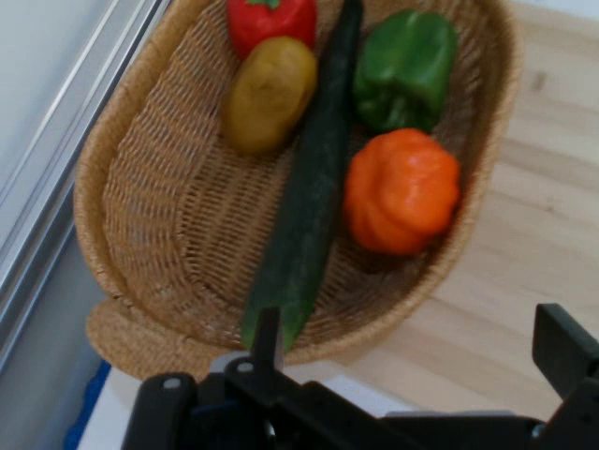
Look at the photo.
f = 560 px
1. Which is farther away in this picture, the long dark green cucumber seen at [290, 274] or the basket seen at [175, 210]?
The basket.
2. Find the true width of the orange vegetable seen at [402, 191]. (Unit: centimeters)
About 7.4 centimeters.
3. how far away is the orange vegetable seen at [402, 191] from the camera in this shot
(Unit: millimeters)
About 345 millimeters.
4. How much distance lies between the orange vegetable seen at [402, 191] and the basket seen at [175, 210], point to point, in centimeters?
About 18.4 centimeters.
